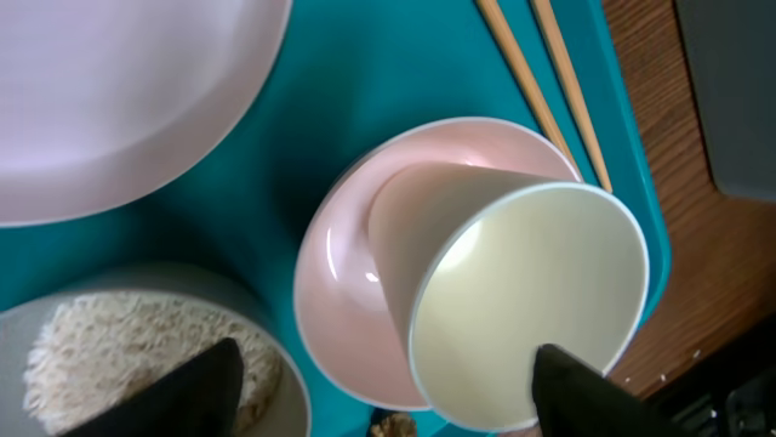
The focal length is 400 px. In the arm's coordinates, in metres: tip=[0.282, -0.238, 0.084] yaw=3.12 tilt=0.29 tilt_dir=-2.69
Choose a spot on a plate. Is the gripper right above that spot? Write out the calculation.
Plate: pixel (133, 77)
Spot straight below the gripper: (338, 239)
Gap right in the picture ≈ -0.069 m
Gap up in the picture ≈ 0.065 m
Picture right, in the arm's axes = (cos(yaw), sin(yaw)) = (cos(3.12), sin(3.12)) = (-1.000, 0.022)
Picture up, in the arm's axes = (-sin(yaw), cos(yaw)) = (-0.022, -1.000)
Move = gap right × picture right + gap up × picture up = -0.069 × (-1.000, 0.022) + 0.065 × (-0.022, -1.000) = (0.068, -0.067) m
Goal = tip + move = (0.282, -0.238) + (0.068, -0.067) = (0.350, -0.305) m
Length of the move = √(0.068² + (-0.067)²) = 0.095 m
Lined up (within 0.02 m)? 0.095 ≥ 0.02, so no
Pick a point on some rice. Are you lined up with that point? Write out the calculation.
Rice: pixel (119, 335)
Spot straight below the gripper: (338, 239)
Gap right in the picture ≈ -0.089 m
Gap up in the picture ≈ -0.033 m
Picture right, in the arm's axes = (cos(yaw), sin(yaw)) = (cos(3.12), sin(3.12)) = (-1.000, 0.022)
Picture up, in the arm's axes = (-sin(yaw), cos(yaw)) = (-0.022, -1.000)
Move = gap right × picture right + gap up × picture up = -0.089 × (-1.000, 0.022) + (-0.033) × (-0.022, -1.000) = (0.090, 0.031) m
Goal = tip + move = (0.282, -0.238) + (0.090, 0.031) = (0.372, -0.207) m
Length of the move = √(0.090² + 0.031²) = 0.095 m
Lined up (within 0.02 m)? 0.095 ≥ 0.02, so no
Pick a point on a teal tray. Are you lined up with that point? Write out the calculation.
Teal tray: pixel (392, 66)
Spot straight below the gripper: (338, 239)
Gap right in the picture ≈ 0.025 m
Gap up in the picture ≈ 0.071 m
Picture right, in the arm's axes = (cos(yaw), sin(yaw)) = (cos(3.12), sin(3.12)) = (-1.000, 0.022)
Picture up, in the arm's axes = (-sin(yaw), cos(yaw)) = (-0.022, -1.000)
Move = gap right × picture right + gap up × picture up = 0.025 × (-1.000, 0.022) + 0.071 × (-0.022, -1.000) = (-0.027, -0.070) m
Goal = tip + move = (0.282, -0.238) + (-0.027, -0.070) = (0.255, -0.308) m
Length of the move = √((-0.027)² + (-0.070)²) = 0.075 m
Lined up (within 0.02 m)? 0.075 ≥ 0.02, so no
